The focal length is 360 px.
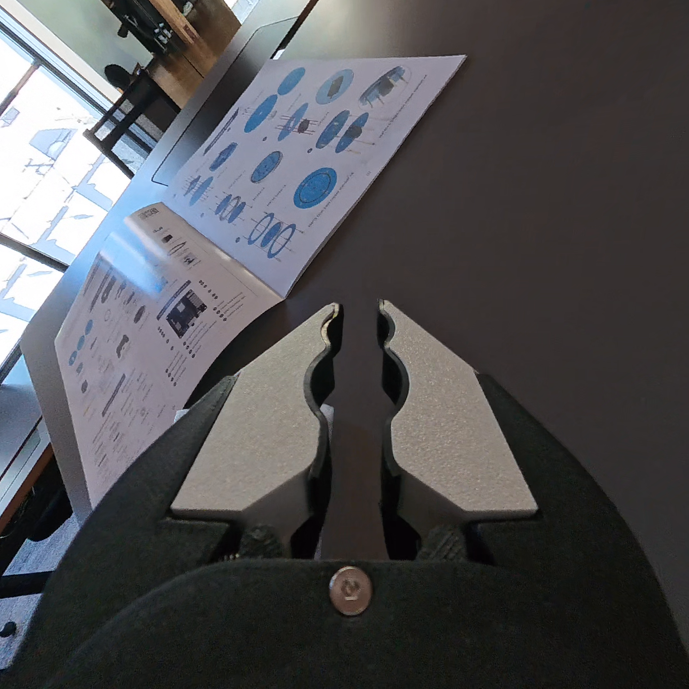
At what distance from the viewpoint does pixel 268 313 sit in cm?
25.4

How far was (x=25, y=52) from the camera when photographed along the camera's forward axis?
242.1 centimetres

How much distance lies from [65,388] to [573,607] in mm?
444

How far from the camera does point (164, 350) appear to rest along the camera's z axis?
0.921ft

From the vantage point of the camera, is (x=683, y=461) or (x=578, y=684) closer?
(x=578, y=684)

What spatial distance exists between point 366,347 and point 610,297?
0.11 m

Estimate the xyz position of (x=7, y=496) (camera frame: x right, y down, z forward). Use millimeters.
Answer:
(-1106, 498, 1264)

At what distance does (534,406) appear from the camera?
0.467ft

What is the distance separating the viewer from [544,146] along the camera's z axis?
0.18m

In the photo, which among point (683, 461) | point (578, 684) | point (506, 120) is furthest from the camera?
point (506, 120)

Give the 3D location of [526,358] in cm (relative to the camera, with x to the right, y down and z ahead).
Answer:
(7.8, 0.6, 15.1)

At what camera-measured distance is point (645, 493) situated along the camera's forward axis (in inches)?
4.54

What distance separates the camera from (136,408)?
0.919 feet

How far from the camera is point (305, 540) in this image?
0.17 meters

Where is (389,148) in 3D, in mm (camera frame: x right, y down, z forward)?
(32, -139, 252)

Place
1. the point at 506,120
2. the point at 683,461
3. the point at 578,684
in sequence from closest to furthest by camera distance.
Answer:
1. the point at 578,684
2. the point at 683,461
3. the point at 506,120

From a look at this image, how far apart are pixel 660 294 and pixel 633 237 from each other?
28mm

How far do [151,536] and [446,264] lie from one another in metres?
0.17

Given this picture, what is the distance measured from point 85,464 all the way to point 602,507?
352mm

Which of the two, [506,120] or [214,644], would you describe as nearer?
[214,644]

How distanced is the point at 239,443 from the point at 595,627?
0.217ft

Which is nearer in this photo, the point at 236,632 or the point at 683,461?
the point at 236,632

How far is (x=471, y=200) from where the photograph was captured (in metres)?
0.20
